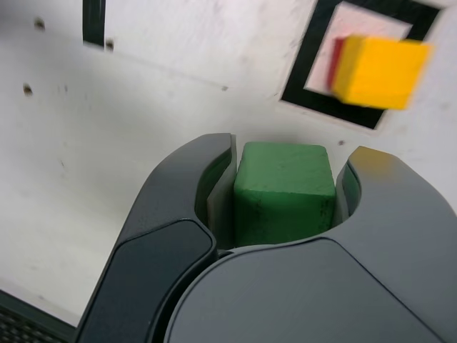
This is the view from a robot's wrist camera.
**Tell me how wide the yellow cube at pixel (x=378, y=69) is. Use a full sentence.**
Measured across, the yellow cube at pixel (x=378, y=69) comes to 6.0 cm.

